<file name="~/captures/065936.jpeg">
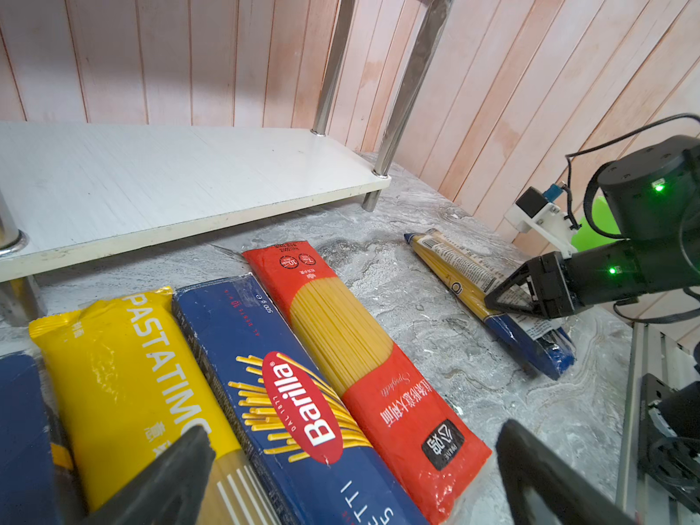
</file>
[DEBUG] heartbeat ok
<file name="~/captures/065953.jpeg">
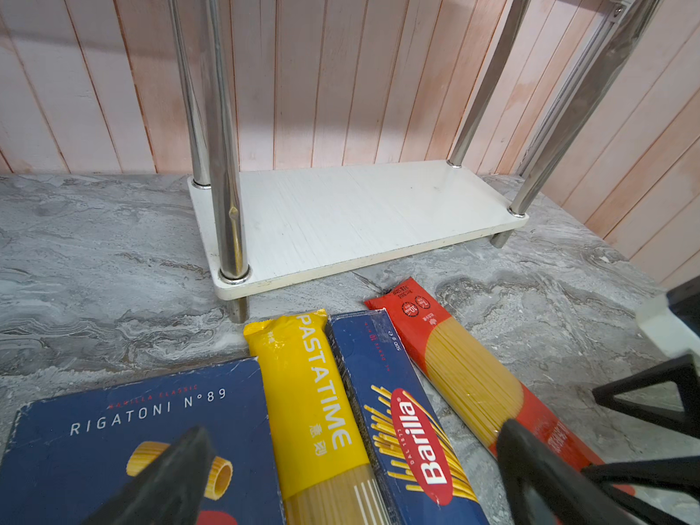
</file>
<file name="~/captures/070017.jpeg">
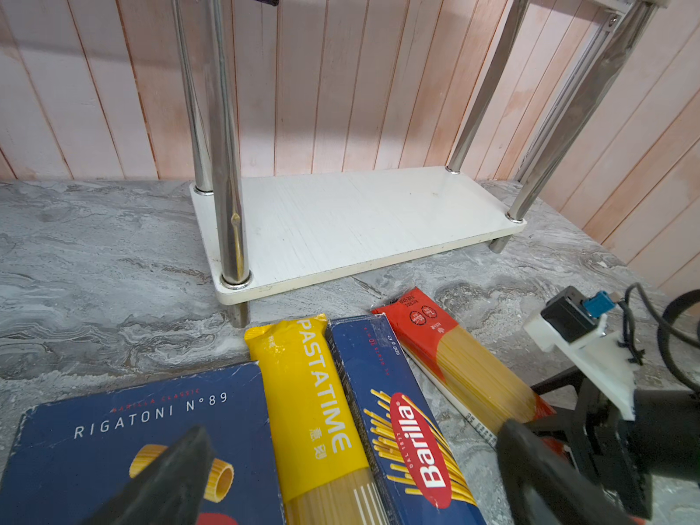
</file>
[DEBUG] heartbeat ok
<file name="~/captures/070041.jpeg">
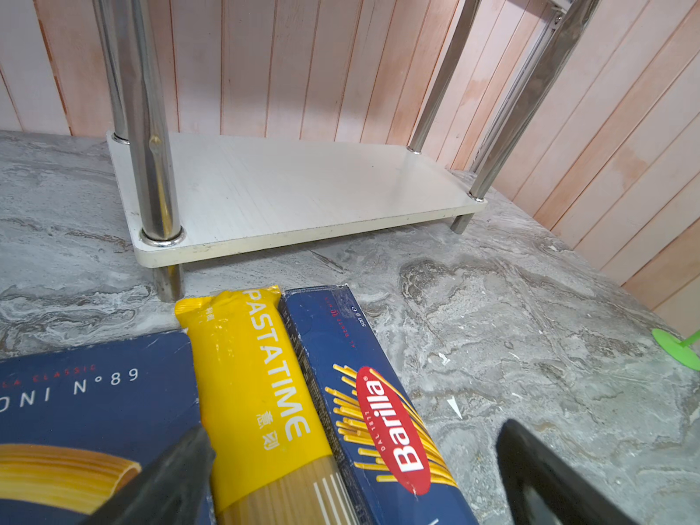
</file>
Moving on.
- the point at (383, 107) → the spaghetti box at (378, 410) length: 0.600 m
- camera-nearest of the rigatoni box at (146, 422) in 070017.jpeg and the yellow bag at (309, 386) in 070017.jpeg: the rigatoni box
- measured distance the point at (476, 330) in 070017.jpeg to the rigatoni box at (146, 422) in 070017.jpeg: 0.365 m
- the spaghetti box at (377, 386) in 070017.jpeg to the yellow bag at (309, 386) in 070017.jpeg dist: 0.063 m
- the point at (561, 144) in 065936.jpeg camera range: 0.632 m
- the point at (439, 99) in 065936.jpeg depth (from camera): 0.794 m
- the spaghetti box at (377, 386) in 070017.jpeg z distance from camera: 0.269 m
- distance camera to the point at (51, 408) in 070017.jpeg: 0.183 m
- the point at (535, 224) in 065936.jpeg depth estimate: 0.354 m
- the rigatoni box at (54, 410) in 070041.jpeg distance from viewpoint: 0.135 m
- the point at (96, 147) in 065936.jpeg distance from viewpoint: 0.305 m
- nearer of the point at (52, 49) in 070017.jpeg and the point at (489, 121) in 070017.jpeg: the point at (52, 49) in 070017.jpeg
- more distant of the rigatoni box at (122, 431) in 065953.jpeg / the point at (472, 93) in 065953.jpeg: the point at (472, 93) in 065953.jpeg
